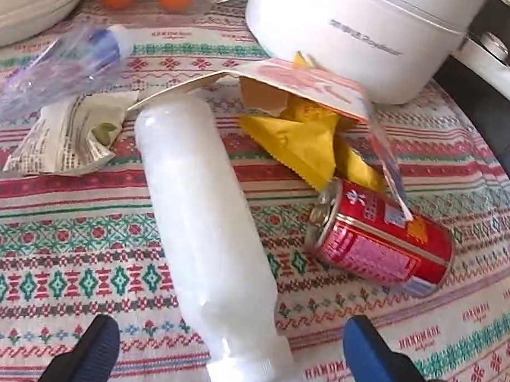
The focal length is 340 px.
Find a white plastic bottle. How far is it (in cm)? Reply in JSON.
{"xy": [207, 238], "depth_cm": 15.5}
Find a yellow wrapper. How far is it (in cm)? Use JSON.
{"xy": [300, 138], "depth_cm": 21.4}
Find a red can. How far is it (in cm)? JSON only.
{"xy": [382, 243], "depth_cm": 17.1}
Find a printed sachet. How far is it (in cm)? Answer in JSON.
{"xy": [68, 138], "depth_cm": 18.2}
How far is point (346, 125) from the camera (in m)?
0.225
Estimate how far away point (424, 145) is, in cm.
29.4
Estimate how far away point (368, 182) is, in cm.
21.9
